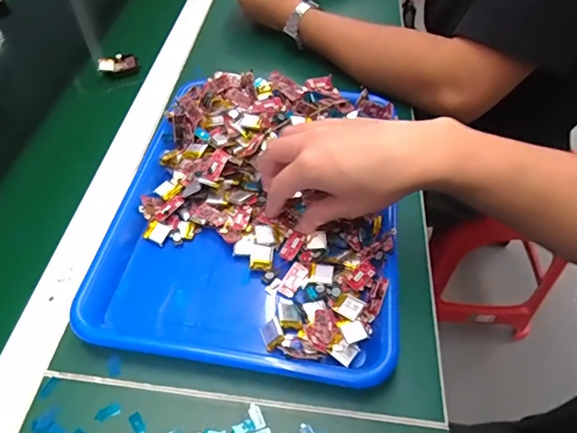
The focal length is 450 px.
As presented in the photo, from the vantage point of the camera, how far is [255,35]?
614mm

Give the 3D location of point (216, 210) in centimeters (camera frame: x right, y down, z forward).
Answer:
(-6.7, -0.6, 41.5)

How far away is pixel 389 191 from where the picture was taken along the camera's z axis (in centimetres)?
34.1

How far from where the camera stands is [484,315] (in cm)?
102.5

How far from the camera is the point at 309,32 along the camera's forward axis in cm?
57.2

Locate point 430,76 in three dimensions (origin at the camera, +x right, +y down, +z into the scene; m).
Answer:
(0.156, -0.154, 0.502)

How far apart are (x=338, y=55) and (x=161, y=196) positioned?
29.3 centimetres

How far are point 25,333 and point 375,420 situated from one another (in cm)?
27.8

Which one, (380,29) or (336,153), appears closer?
(336,153)

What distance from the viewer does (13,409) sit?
31.7 centimetres

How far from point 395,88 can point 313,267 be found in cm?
27.2

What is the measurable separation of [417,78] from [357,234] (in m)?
0.221

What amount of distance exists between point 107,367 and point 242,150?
22.0 centimetres

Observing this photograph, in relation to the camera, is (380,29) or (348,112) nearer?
(348,112)

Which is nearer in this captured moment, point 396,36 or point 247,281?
point 247,281

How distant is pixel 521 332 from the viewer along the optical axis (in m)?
1.087

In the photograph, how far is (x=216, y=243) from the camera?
0.406 metres

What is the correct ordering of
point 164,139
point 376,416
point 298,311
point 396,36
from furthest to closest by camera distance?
point 396,36 > point 164,139 > point 298,311 > point 376,416

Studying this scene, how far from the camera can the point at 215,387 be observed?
33.4 centimetres

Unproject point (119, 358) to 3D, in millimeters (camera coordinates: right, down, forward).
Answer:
(-132, 111, 345)

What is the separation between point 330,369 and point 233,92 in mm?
313

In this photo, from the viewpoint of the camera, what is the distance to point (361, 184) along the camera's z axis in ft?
1.101

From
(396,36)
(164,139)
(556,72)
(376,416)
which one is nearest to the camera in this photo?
(376,416)
